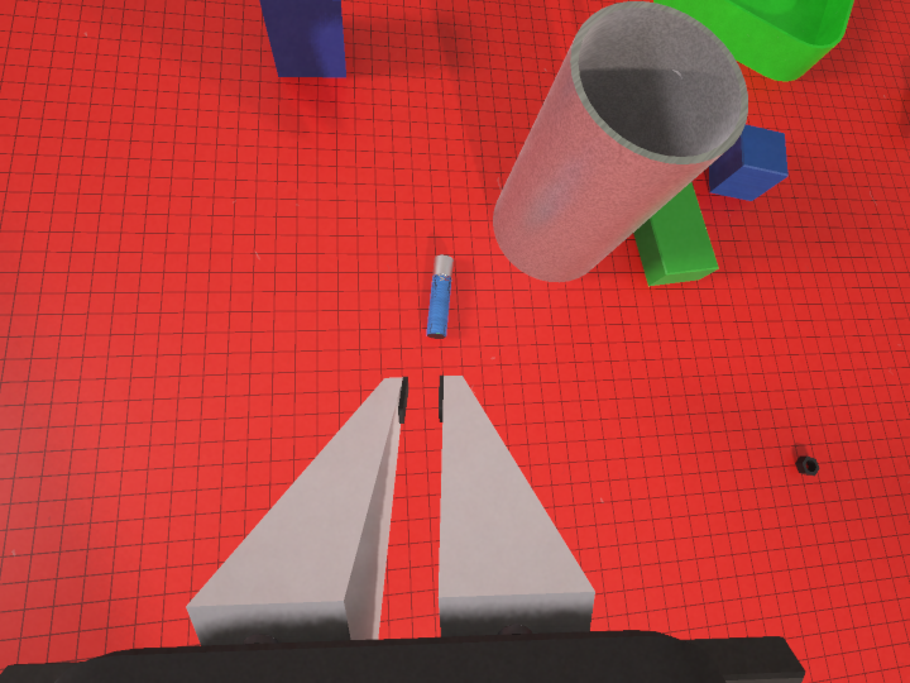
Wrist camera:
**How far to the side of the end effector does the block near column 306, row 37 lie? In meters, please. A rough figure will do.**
Left by 0.07 metres.

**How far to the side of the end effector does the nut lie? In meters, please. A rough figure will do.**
Right by 0.21 metres.

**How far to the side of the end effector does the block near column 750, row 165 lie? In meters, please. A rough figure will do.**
Right by 0.19 metres.

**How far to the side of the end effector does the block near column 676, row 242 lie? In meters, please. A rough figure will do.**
Right by 0.14 metres.

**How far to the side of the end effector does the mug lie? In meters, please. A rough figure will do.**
Right by 0.06 metres.

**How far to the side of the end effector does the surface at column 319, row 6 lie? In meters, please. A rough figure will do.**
Left by 0.05 metres.

